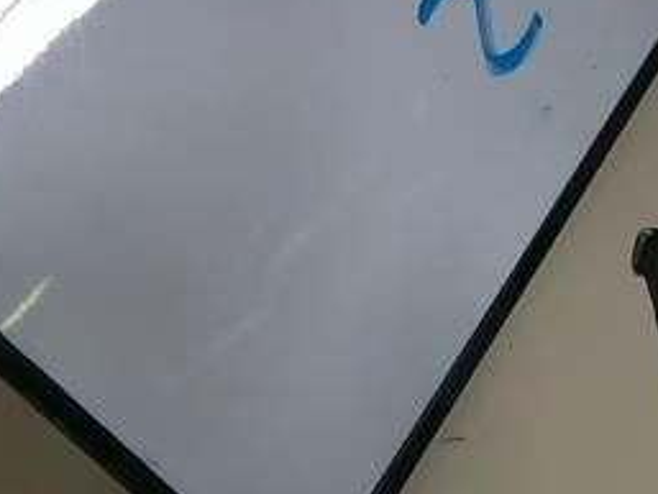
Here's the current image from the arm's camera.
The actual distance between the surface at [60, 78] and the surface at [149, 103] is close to 2 centimeters.
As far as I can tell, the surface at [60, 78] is 18 centimeters from the camera.
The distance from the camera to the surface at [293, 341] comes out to 20 centimeters.
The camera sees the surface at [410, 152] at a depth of 22 centimeters.
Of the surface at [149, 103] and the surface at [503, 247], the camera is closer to the surface at [149, 103].
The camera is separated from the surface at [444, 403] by 21 centimeters.
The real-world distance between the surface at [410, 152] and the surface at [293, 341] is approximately 5 centimeters.
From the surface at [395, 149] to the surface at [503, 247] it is 3 centimeters.
